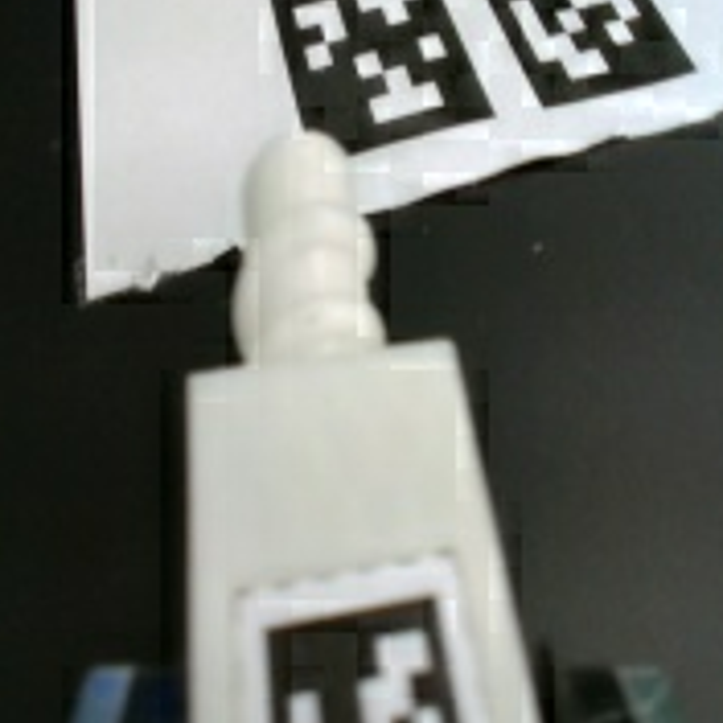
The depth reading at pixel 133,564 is 11 centimetres.
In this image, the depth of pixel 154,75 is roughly 17 centimetres.
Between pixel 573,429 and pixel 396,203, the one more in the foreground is pixel 573,429.
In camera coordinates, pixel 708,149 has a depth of 17 centimetres.
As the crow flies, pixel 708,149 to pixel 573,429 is 7 centimetres.
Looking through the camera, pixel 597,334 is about 14 centimetres away.
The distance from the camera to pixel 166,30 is 17 centimetres.
